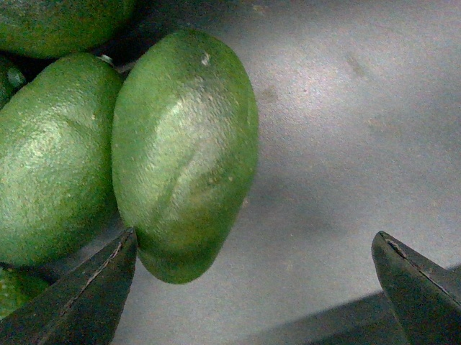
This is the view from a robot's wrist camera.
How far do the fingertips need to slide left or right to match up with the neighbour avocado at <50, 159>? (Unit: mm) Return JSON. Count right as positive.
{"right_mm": -71}
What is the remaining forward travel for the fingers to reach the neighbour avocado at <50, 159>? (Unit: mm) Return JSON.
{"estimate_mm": 13}
